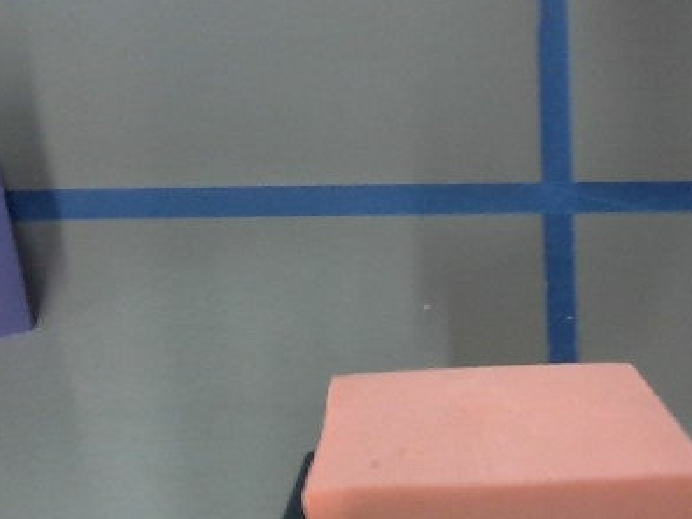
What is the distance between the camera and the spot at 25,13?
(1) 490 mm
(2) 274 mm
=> (2) 274 mm
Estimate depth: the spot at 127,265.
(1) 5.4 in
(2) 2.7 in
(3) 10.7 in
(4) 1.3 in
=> (3) 10.7 in
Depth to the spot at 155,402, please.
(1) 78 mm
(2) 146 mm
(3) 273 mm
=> (3) 273 mm
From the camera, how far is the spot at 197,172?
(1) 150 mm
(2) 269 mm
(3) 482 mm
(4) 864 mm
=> (2) 269 mm
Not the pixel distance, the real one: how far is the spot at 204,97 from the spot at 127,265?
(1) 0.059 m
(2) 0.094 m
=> (1) 0.059 m
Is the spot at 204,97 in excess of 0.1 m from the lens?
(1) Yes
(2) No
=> (1) Yes
